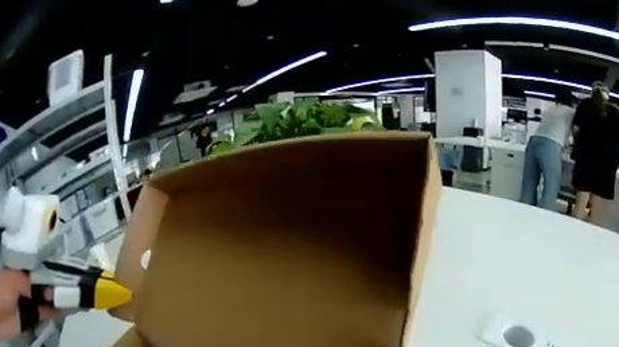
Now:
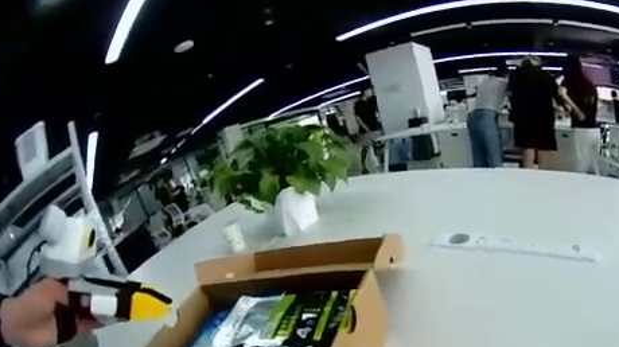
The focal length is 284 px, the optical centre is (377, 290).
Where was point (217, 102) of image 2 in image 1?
[274, 66]
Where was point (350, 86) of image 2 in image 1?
[412, 80]
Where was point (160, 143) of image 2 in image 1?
[209, 94]
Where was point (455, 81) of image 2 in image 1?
[518, 100]
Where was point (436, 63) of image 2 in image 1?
[504, 78]
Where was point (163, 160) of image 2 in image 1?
[209, 111]
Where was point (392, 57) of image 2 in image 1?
[461, 60]
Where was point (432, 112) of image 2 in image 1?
[489, 126]
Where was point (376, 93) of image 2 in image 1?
[436, 93]
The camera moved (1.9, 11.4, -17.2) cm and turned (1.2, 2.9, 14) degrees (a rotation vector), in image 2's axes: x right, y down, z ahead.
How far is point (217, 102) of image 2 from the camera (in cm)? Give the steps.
Same point in image 1: (274, 66)
Lens distortion: too large to triangulate
Depth ≈ 409.8 cm
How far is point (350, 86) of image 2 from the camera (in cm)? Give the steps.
Same point in image 1: (412, 80)
Lens distortion: too large to triangulate
Depth ≈ 491.3 cm
